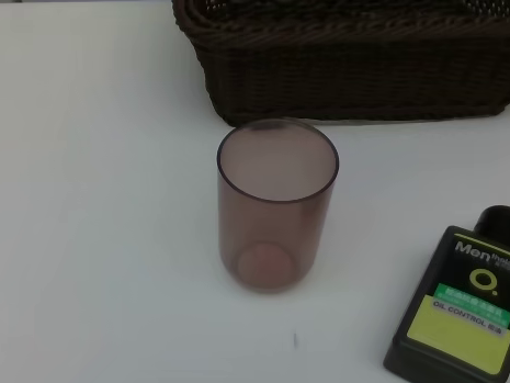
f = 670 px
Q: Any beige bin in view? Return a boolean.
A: False
Q: At which pixel can you see the cup, and how far away, in millimeters? Don't guess: give 'n/a' if it isn't shown.
A: <276, 206>, 367 mm
